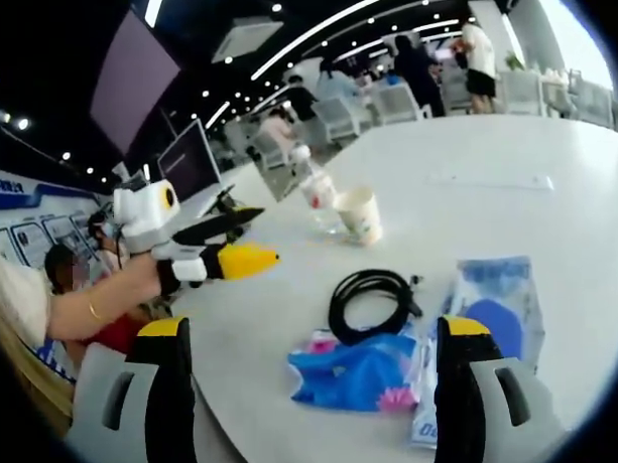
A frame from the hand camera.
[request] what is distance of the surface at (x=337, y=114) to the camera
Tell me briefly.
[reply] Roughly 214.1 centimetres from the viewpoint.
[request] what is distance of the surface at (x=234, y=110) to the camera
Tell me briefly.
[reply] Roughly 410.6 centimetres from the viewpoint.
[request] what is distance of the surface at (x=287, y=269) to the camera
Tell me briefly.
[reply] Roughly 39.1 centimetres from the viewpoint.
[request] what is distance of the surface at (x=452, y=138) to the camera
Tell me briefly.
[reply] Roughly 51.5 centimetres from the viewpoint.
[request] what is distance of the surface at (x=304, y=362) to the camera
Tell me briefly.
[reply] Roughly 18.6 centimetres from the viewpoint.
